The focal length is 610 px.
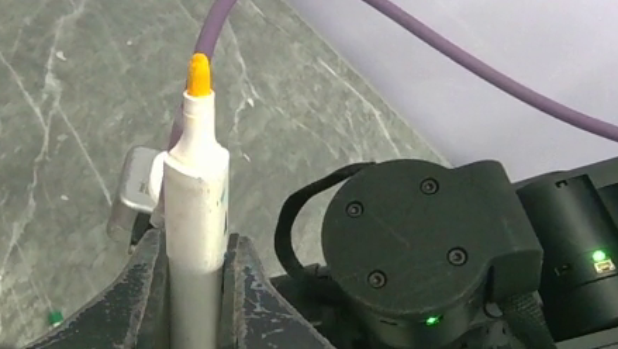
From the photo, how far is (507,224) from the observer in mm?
208

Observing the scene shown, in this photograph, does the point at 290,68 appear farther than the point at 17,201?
Yes

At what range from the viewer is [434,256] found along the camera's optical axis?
207 millimetres

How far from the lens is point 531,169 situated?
80.6cm

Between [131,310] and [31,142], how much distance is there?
0.388 metres

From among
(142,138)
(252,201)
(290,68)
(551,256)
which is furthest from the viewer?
(290,68)

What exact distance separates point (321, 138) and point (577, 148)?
1.072 ft

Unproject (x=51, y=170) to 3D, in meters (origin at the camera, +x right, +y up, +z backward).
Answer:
(-0.190, 0.003, -0.429)

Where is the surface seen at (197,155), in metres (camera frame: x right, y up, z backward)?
(-0.020, 0.003, -0.106)

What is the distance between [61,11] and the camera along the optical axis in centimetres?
52.1

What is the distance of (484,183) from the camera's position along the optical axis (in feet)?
0.706

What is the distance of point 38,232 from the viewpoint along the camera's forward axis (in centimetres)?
39.7

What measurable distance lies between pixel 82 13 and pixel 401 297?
452 millimetres

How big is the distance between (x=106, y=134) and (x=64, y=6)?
141 millimetres

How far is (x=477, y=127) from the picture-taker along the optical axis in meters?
0.807

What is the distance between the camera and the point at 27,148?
42.6 centimetres

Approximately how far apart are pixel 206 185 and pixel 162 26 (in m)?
0.528

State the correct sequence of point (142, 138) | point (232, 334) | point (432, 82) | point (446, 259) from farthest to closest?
point (432, 82), point (142, 138), point (446, 259), point (232, 334)

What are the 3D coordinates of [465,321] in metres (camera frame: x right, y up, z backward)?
(0.053, -0.051, -0.216)

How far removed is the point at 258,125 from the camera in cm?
60.0

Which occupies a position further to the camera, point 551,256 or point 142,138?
point 142,138

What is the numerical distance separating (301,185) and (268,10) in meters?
0.253

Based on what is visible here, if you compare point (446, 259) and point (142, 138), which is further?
point (142, 138)
